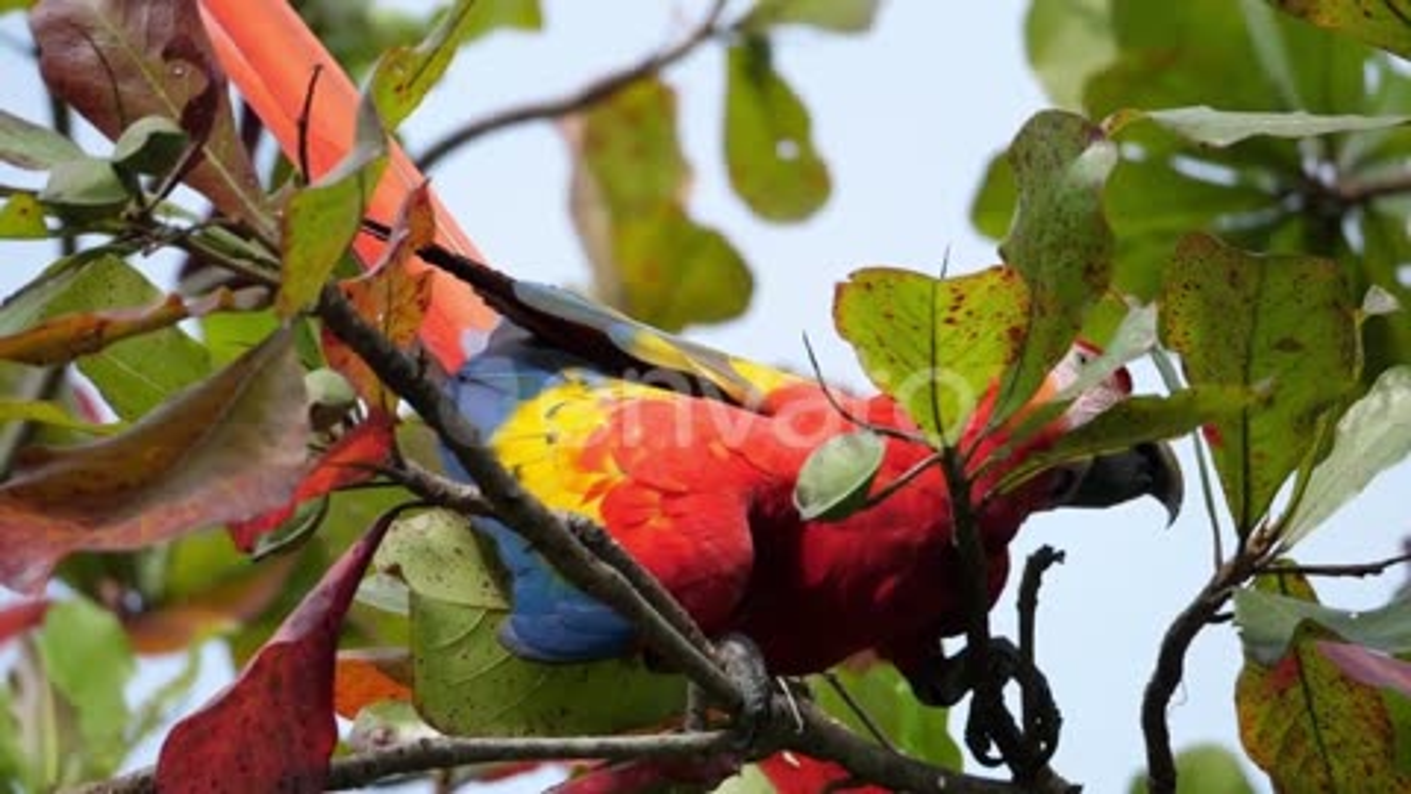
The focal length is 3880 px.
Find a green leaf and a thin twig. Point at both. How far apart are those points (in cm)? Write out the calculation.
Green leaf: at (1056, 242), depth ≈ 156.5 cm
Thin twig: at (1030, 657), depth ≈ 170.5 cm
Difference across the image ≈ 17.7 cm
Depth difference = 170.5 − 156.5 = 14.0 cm
Straight-line distance = √(difference across the image² + depth difference²) = √(17.7² + 14.0²) = 22.6 cm
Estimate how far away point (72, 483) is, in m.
1.425
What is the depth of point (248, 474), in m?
1.414
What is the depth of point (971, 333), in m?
1.585
